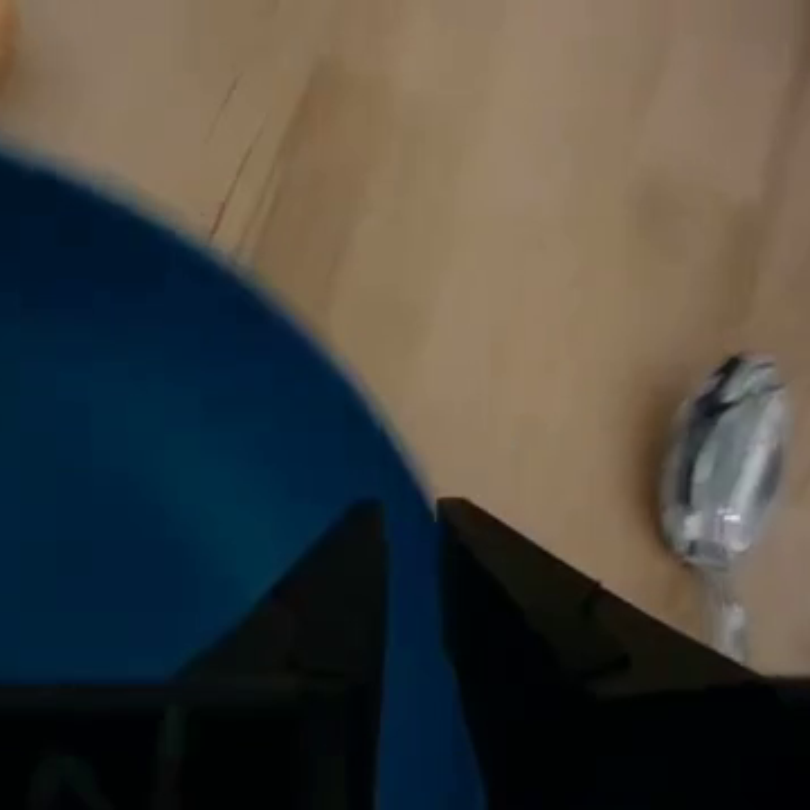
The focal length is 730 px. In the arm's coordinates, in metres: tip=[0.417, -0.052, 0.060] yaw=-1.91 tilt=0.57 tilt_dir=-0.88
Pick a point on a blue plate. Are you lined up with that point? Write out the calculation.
Blue plate: at (1, 446)
Spot straight below the gripper: (333, 531)
Gap right in the image ≈ -0.063 m
Gap up in the image ≈ 0.016 m
Image right, in the arm's axes = (cos(yaw), sin(yaw)) = (cos(-1.91), sin(-1.91)) = (-0.333, -0.943)
Image up, in the arm's axes = (-sin(yaw), cos(yaw)) = (0.943, -0.333)
Move = gap right · image right + gap up · image up = -0.063 · (-0.333, -0.943) + 0.016 · (0.943, -0.333) = (0.036, 0.054) m
Target = tip + move = (0.417, -0.052) + (0.036, 0.054) = (0.453, 0.002) m
Distance to move = √(0.036² + 0.054²) = 0.065 m
Lined up (within 0.02 m)? 0.065 ≥ 0.02, so no
